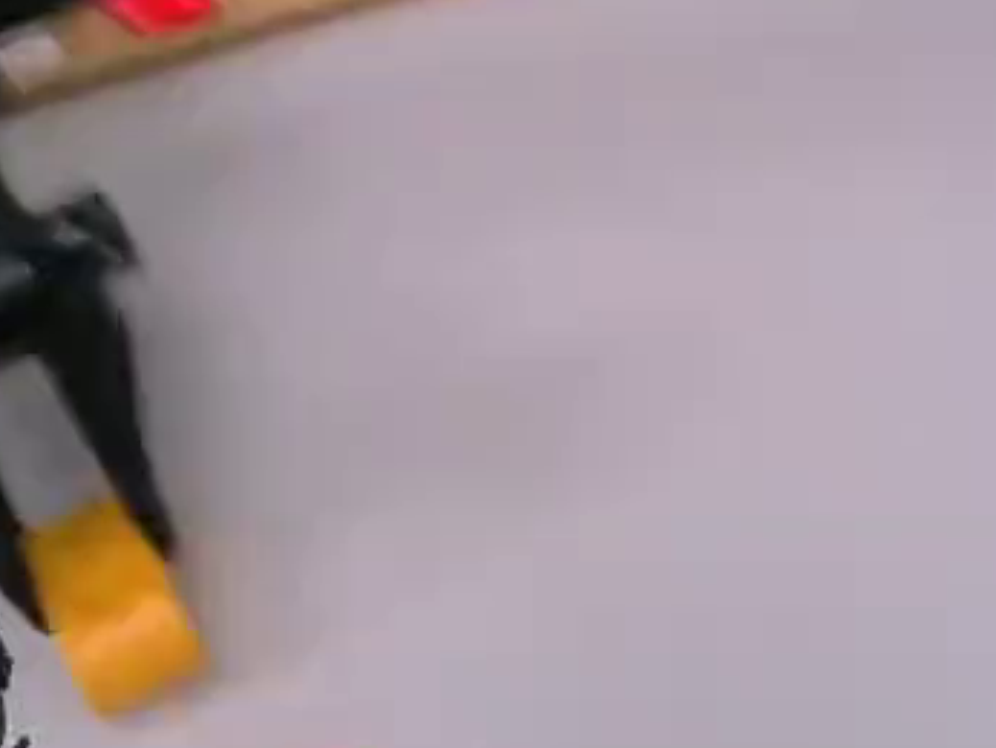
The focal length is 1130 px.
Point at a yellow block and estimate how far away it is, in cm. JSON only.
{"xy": [119, 625], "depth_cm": 30.4}
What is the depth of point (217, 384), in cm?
38.7
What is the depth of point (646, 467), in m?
0.371
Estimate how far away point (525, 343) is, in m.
0.397
